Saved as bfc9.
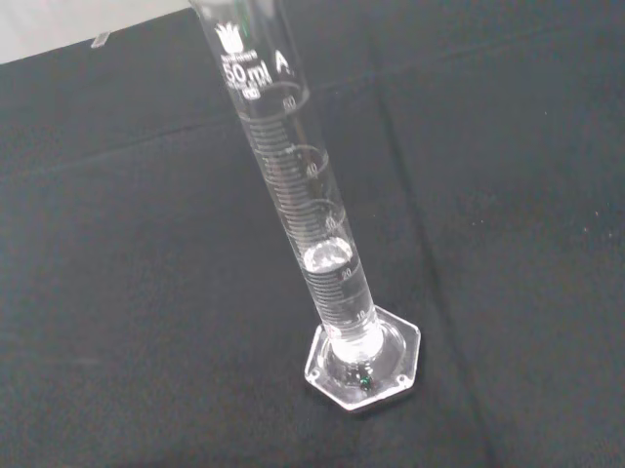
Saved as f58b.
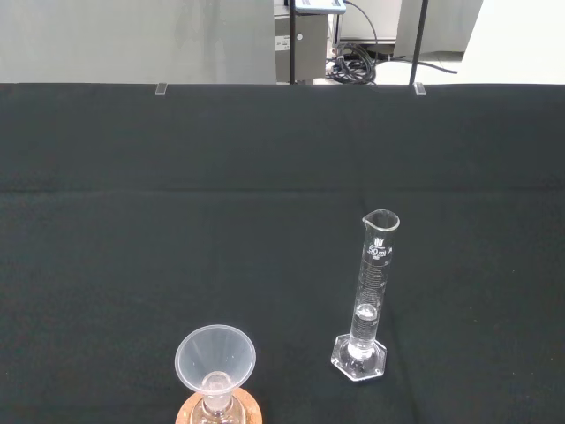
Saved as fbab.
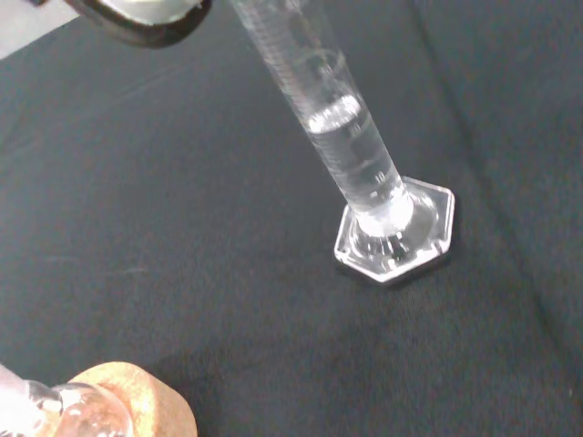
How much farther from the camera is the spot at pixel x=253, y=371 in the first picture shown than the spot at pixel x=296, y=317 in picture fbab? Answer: 55 mm.
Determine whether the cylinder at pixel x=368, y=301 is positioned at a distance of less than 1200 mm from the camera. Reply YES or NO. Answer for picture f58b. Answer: YES.
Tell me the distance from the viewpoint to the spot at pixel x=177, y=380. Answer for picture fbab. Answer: 275 mm.
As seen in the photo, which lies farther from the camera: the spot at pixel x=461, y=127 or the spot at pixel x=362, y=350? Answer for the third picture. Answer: The spot at pixel x=461, y=127.
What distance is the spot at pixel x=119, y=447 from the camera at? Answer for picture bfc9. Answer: 308 mm.
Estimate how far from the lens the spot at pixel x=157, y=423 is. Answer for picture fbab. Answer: 225 mm.
